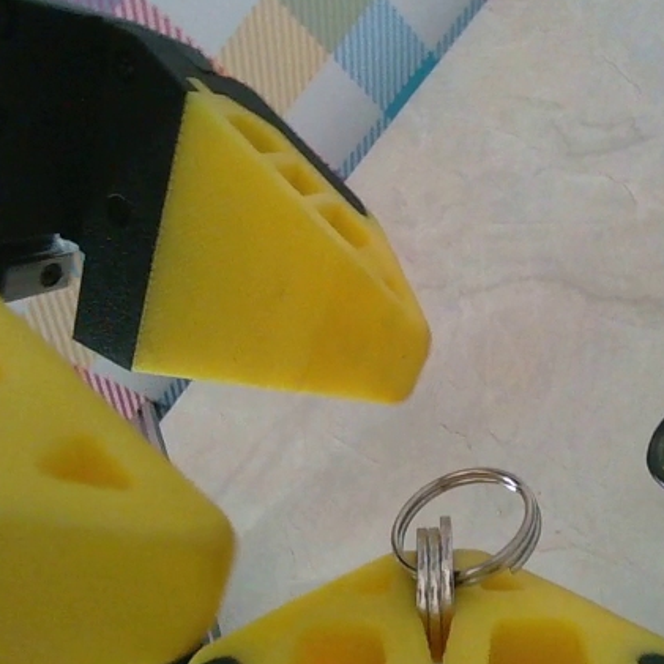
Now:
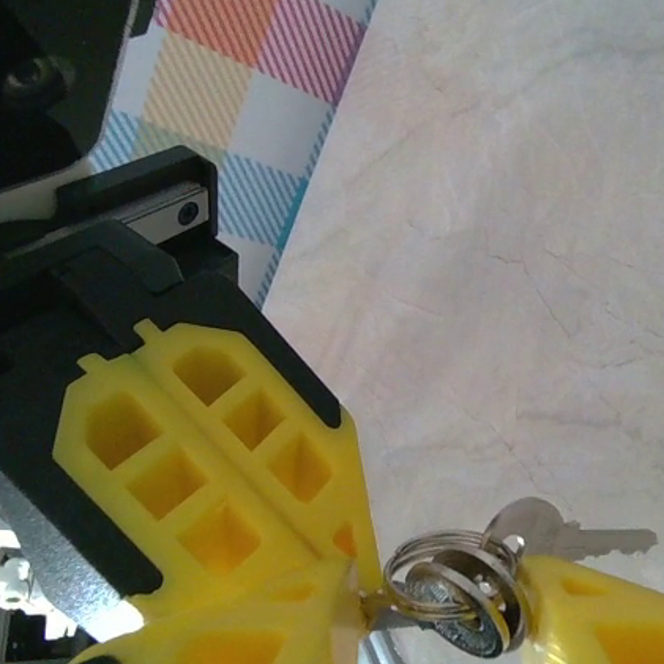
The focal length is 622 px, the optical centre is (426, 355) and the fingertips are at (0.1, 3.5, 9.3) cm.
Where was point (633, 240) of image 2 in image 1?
[569, 445]
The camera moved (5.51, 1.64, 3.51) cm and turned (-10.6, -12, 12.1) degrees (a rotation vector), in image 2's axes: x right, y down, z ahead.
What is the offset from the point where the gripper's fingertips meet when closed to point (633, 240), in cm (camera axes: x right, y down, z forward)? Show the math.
In image 1: (569, 445)
Lens distortion: small
Corrected for the turn = (569, 445) rotated by (10.6, 12, -12.1) degrees = (718, 283)
Parallax in x = 718 − 633 = 85 px
Pixels from centre = 718 − 426 = 292 px
Depth = (focal length × move right − pixels from centre × move ahead) / parallax = (622 × 5.51 − 292 × 3.51) / 85 = (3427.22 − 1024.92) / 85 = 2402.3 / 85 = 28.3 cm
Right of the camera = (x − centre x) × depth / focal length = (633 − 426) × 28.3 / 622 = 9.4 cm
Down from the camera = (y − centre y) × depth / focal length = (240 − 355) × 28.3 / 622 = -5.2 cm
From the fingertips = (right, down, depth) − fingertips = (9.4, -5.2, 28.3) − (0.1, 3.5, 9.3) = (9.3, -8.7, 19.0) cm
Between the fingers? no
